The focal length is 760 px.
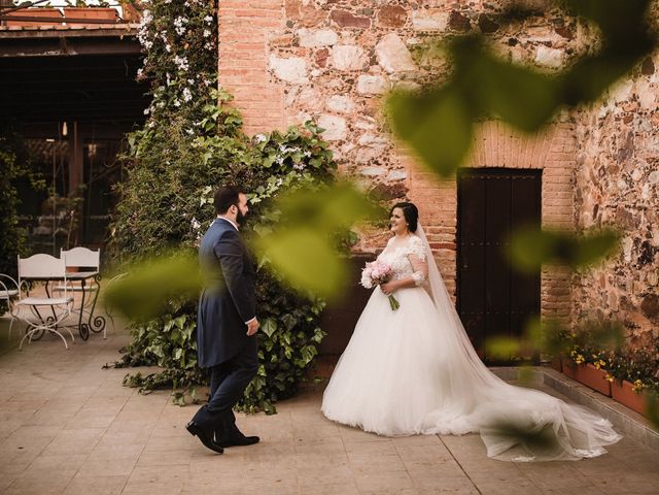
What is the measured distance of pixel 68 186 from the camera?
12484mm

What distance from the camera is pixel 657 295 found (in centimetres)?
115

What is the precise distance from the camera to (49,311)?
9.45 metres

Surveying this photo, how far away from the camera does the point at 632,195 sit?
1.78m

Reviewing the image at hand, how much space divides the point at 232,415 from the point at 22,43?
221 inches

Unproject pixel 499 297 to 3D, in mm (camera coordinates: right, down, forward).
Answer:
(191, 56, 847)

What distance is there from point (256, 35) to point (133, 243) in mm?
3731

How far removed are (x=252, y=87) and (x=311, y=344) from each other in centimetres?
195

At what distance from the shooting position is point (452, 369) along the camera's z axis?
6.90ft

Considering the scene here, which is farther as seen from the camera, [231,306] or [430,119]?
[231,306]

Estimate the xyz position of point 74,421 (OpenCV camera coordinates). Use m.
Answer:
(-1.79, 1.22, 5.32)

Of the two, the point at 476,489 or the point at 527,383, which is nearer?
the point at 527,383

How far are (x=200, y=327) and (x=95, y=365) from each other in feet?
10.6

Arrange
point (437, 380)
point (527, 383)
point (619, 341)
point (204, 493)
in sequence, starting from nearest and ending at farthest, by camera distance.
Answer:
point (619, 341), point (527, 383), point (437, 380), point (204, 493)

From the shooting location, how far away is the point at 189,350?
5.67 metres

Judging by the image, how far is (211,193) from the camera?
16.3ft

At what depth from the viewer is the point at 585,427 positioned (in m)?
4.45

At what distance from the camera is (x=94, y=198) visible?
44.2ft

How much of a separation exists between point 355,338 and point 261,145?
1542 millimetres

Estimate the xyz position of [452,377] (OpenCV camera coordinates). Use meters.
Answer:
(0.33, 0.35, 2.05)

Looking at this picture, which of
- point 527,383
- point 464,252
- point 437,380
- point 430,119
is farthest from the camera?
point 464,252

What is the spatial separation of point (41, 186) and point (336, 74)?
19.2 ft

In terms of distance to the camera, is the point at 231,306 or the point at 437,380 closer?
the point at 437,380
